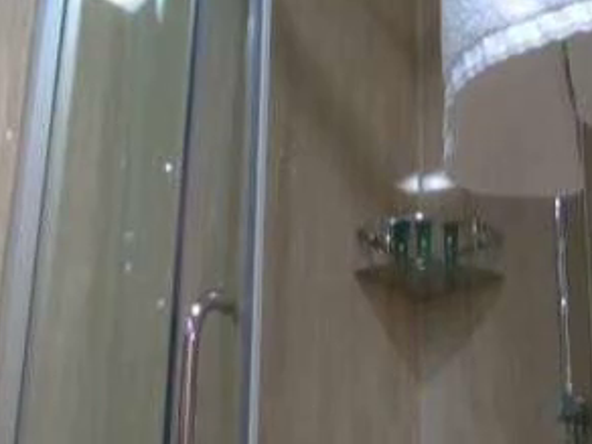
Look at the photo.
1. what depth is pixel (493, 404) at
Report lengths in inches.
50.6 inches.
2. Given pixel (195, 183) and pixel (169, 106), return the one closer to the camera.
Pixel (195, 183).
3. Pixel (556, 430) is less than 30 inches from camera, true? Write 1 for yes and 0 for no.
0
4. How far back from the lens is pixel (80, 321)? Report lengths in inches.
36.7 inches.
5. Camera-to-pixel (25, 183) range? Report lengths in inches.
36.8 inches.
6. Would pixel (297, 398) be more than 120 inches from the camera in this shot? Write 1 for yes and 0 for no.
0
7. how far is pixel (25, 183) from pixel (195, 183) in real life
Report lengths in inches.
15.6 inches.
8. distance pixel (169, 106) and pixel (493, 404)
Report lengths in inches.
29.5 inches.
